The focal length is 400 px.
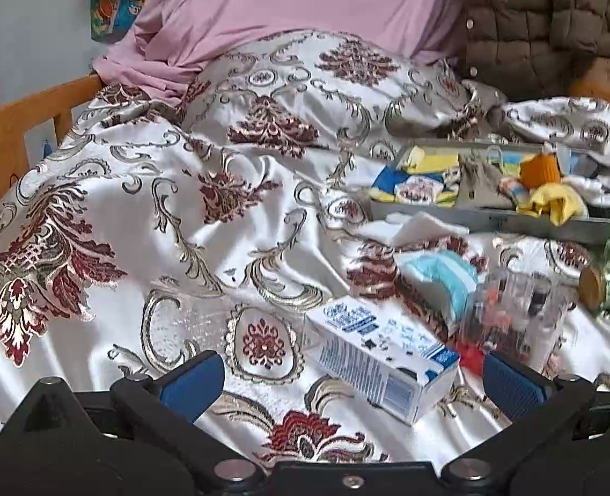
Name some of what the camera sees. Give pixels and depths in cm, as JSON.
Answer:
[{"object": "white-and-blue printed carton", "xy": [381, 356], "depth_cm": 26.5}, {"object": "crumpled light-blue soft cloth", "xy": [438, 271], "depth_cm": 36.0}, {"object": "grey shallow tray", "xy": [499, 219], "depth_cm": 45.7}]

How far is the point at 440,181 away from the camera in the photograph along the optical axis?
611 millimetres

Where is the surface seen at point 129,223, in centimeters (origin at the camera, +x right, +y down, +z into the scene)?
(-16.7, -2.3, 35.3)

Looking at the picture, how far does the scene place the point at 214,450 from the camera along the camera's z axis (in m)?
0.07

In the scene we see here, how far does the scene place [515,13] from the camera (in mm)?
782

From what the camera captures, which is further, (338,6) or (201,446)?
(338,6)

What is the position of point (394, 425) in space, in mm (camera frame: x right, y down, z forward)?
(58, 119, 246)

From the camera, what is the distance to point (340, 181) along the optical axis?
68.2 centimetres

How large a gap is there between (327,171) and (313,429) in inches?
20.13

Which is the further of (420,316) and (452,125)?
(452,125)

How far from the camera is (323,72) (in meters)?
0.77

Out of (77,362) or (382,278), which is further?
(382,278)

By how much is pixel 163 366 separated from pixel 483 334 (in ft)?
0.80

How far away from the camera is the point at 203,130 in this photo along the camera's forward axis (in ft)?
2.31

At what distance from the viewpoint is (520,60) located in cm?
79.6

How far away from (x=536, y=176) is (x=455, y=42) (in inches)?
34.90

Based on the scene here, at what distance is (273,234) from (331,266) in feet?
0.28

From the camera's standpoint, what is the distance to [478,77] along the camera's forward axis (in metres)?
0.92
